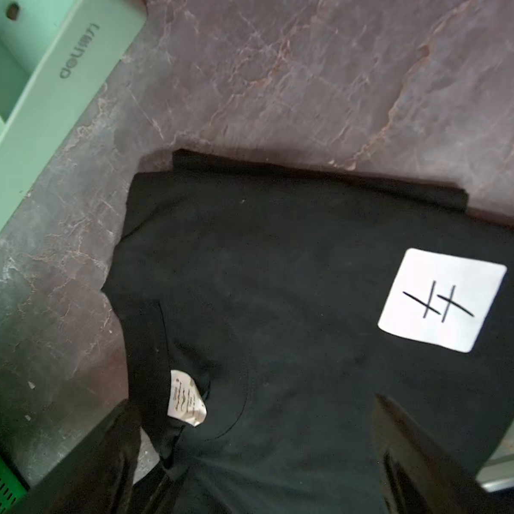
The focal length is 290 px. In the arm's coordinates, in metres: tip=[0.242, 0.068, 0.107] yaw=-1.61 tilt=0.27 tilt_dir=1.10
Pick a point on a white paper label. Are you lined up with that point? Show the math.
White paper label: at (445, 288)
Spot straight below the gripper: (288, 291)
Offset right in the picture: about 0.084 m
Offset up in the picture: about 0.010 m
Picture right, in the arm's axes = (cos(yaw), sin(yaw)) = (cos(-1.61), sin(-1.61)) = (-0.039, -0.999)
Picture up, in the arm's axes = (-sin(yaw), cos(yaw)) = (0.999, -0.039)
Move = offset right * picture right + offset up * picture up = 0.084 * (-0.039, -0.999) + 0.010 * (0.999, -0.039) = (0.007, -0.084) m
Goal = tip + move = (0.242, 0.068) + (0.007, -0.084) = (0.249, -0.016) m
Distance to move = sqrt(0.007^2 + (-0.084)^2) = 0.084 m
Lined up (within 0.02 m)? 0.084 >= 0.02, so no
